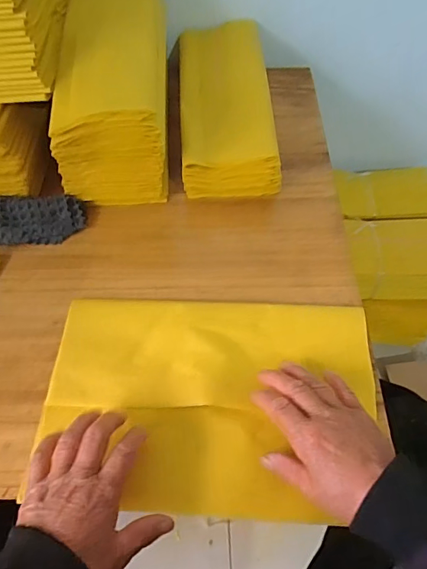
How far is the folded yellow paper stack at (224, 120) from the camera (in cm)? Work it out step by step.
Edge pixels: (228, 22), (235, 198)
True span: about 25.7 cm
Apparent span = sqrt((235 - 228)^2 + (198 - 22)^2) = 176 px
Focal length: about 430 px
Depth = focal length * true span / apparent span = 430 * 25.7 / 176 = 62.8 cm
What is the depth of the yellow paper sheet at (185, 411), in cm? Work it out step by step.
Edge pixels: (47, 395), (377, 416)
True span: about 32.0 cm
Apparent span = sqrt((377 - 47)^2 + (416 - 395)^2) = 331 px
Depth = focal length * true span / apparent span = 430 * 32.0 / 331 = 41.6 cm
